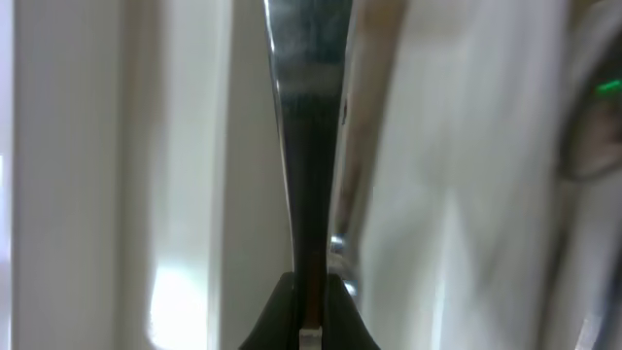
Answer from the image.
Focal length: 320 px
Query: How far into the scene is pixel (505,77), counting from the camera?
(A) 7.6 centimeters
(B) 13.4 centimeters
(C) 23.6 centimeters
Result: B
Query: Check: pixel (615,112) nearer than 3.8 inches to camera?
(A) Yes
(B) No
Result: B
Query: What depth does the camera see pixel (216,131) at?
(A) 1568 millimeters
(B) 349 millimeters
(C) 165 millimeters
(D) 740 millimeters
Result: C
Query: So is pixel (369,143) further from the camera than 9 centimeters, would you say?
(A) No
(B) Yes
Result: B
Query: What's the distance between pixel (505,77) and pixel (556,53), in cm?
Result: 2.1 centimeters.
